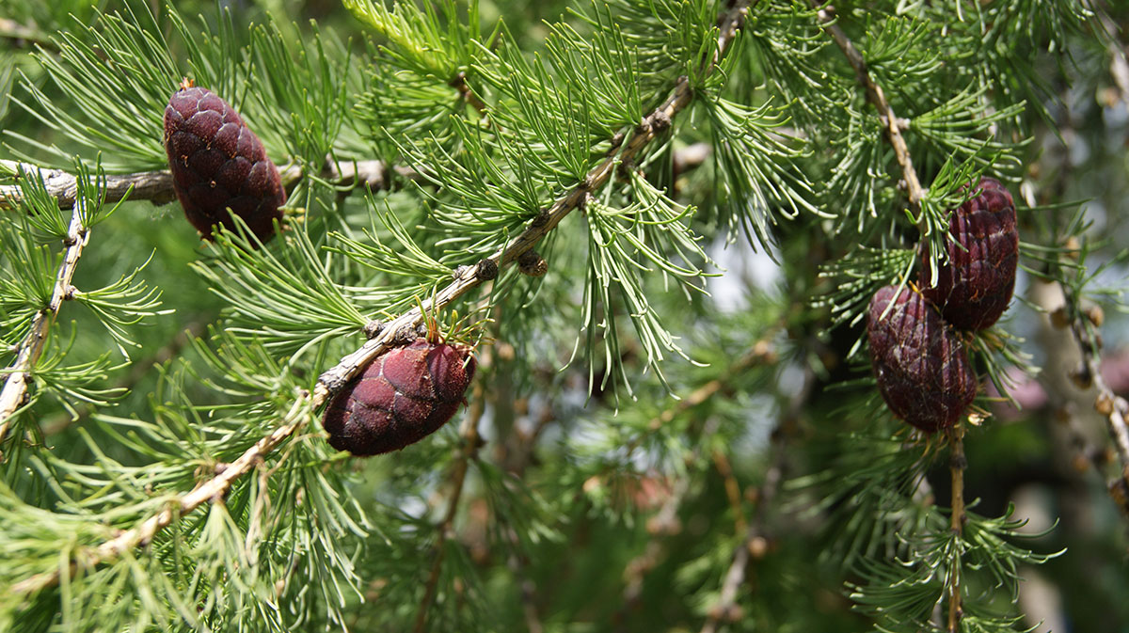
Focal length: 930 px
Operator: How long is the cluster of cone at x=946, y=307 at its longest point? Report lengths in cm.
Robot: Roughly 4.4 cm.
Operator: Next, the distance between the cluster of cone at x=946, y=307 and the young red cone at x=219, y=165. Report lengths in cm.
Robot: Somewhere around 13.0 cm.
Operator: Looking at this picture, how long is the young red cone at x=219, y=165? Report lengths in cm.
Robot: 3.1 cm, roughly.
